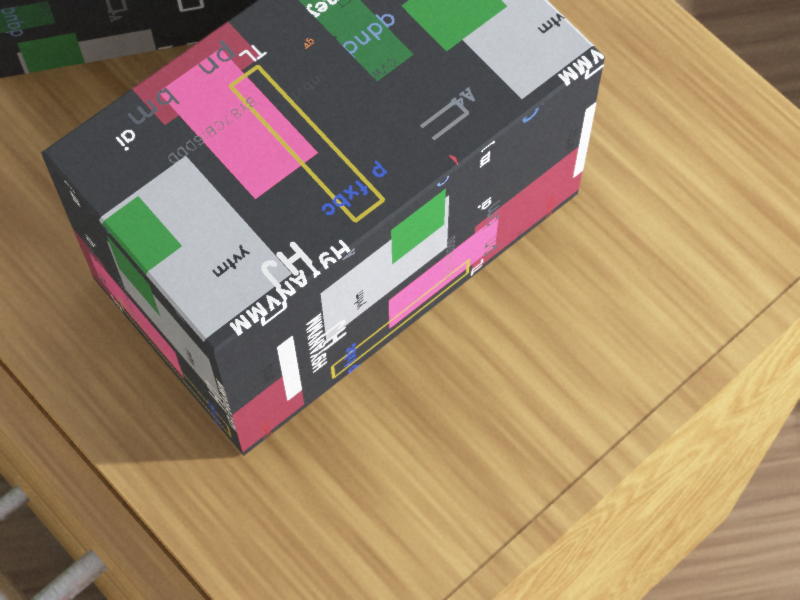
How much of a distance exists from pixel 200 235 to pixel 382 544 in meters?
0.100

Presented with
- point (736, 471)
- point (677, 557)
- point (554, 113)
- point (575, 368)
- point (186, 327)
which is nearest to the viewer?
point (186, 327)

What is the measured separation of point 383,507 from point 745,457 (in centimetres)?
22.2

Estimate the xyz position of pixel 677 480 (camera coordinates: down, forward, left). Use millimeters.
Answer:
(56, 529, -85)

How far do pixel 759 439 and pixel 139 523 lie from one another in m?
0.254

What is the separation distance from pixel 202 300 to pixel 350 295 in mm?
43

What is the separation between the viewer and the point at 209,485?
1.465ft

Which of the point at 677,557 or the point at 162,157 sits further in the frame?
the point at 677,557

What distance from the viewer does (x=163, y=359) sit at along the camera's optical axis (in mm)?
457

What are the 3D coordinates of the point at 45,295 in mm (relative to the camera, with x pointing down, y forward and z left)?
(-1, 468, 97)

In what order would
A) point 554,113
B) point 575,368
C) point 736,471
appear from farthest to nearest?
point 736,471 > point 575,368 > point 554,113

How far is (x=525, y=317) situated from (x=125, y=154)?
12.3cm

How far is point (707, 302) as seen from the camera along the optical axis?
0.466 m

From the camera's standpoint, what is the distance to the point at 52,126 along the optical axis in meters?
0.489

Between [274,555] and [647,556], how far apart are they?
0.227 meters

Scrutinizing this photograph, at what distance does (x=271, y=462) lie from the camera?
1.473ft

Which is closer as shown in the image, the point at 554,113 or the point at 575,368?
the point at 554,113

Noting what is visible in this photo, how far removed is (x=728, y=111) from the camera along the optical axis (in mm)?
489

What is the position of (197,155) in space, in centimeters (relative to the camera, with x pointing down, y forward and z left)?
(-3.4, 40.0, 4.7)

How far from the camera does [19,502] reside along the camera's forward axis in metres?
0.672

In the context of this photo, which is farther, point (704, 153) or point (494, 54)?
point (704, 153)

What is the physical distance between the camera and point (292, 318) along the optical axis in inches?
15.69

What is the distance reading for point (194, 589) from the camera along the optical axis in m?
0.446
